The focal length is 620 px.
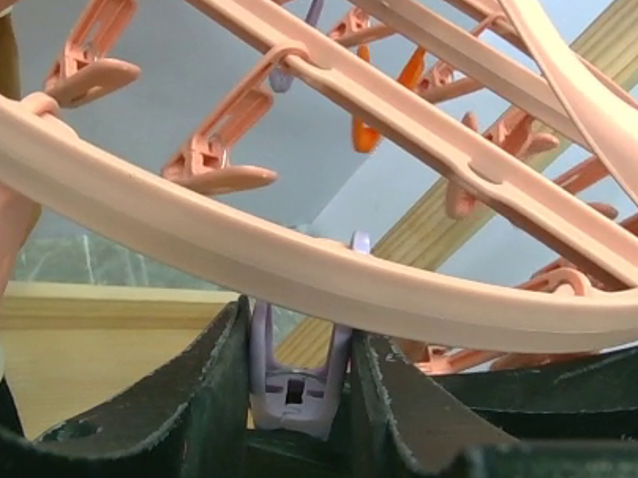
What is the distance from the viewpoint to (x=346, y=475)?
15.0 cm

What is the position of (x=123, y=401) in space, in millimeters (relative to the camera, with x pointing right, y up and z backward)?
(-28, -23, -87)

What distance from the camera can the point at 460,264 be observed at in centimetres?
82.1

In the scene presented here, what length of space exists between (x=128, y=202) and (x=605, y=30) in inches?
14.69

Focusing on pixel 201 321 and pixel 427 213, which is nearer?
pixel 427 213

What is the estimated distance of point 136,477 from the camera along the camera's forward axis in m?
0.057

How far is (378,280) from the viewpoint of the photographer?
0.116 m

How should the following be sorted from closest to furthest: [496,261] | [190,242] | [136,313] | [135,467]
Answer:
1. [135,467]
2. [190,242]
3. [136,313]
4. [496,261]

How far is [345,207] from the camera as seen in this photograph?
93.0 cm

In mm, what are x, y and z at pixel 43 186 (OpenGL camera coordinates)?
(-48, 9, -109)

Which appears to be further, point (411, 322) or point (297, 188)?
point (297, 188)

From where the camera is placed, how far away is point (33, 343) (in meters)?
0.532

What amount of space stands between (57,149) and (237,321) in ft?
0.161

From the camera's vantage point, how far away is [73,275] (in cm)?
61.4

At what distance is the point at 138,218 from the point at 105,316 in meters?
0.504

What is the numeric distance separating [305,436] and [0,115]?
0.101 m

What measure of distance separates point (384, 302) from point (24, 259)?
557mm

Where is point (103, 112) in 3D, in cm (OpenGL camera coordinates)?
(-20.2, 11.8, -58.2)

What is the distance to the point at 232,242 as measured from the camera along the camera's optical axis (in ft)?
0.360

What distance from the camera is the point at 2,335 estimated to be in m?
0.519

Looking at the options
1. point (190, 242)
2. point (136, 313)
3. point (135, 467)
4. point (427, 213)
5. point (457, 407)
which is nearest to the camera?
point (135, 467)

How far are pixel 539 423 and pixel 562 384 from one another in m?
0.013

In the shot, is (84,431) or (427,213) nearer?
(84,431)
